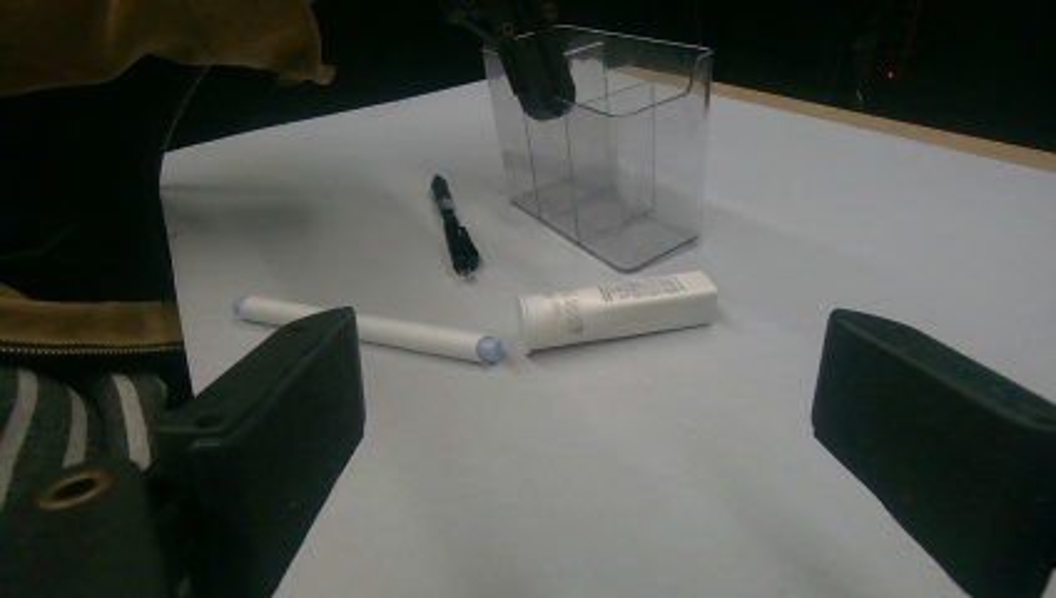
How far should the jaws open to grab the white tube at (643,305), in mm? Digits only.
22
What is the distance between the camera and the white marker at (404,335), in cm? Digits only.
24.7
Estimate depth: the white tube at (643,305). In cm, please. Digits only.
23.7
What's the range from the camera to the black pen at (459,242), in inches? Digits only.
12.4
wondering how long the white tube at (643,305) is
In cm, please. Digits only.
8.8
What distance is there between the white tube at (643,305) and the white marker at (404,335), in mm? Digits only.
108
